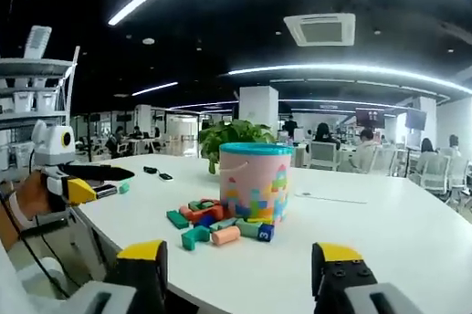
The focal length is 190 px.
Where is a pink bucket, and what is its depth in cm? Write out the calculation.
Pixel: (255, 182)
Edges: (220, 176), (287, 185)
Apparent size = sqrt((287 - 220)**2 + (185 - 176)**2) = 68 px
Real size ~ 17.4 cm
Distance from the camera = focal length * real size / apparent size = 190 * 17.4 / 68 = 48.6 cm
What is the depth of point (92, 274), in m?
0.630
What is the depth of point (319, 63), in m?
3.530
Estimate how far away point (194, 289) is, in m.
0.246
